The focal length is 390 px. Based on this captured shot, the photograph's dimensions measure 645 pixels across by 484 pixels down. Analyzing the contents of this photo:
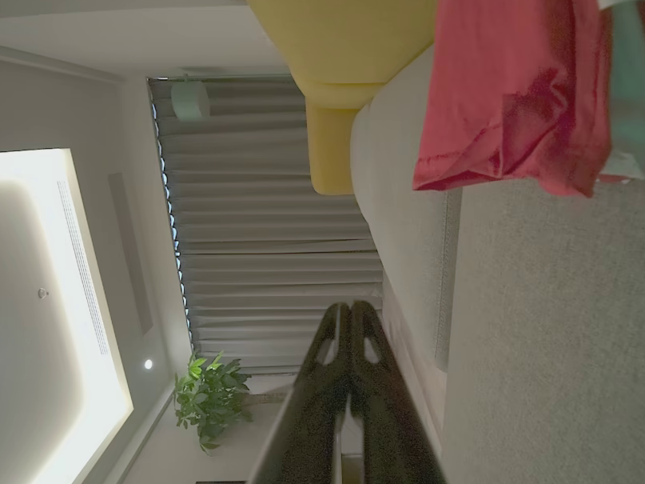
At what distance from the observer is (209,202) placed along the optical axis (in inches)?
149.56

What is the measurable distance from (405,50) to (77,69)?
2.84m

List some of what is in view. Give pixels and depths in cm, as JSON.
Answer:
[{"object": "potted plant", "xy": [209, 398], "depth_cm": 331.2}]

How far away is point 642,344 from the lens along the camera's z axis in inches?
5.37

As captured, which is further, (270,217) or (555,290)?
(270,217)

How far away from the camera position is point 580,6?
0.12m

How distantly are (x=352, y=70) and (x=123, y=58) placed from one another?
212.1 cm

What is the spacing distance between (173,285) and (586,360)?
4165 millimetres

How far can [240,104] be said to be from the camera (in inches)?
140.79

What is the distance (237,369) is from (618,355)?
11.685ft

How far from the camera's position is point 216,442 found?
3309 millimetres

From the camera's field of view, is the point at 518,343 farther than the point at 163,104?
No

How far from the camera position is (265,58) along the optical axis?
2697 mm

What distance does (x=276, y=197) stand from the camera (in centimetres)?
375.3

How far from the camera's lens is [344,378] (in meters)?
0.07

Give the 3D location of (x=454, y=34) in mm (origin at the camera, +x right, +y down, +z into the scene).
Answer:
(59, -91, 180)

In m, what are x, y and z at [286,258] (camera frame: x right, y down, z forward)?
(-0.349, 0.170, 3.898)

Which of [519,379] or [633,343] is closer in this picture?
[633,343]
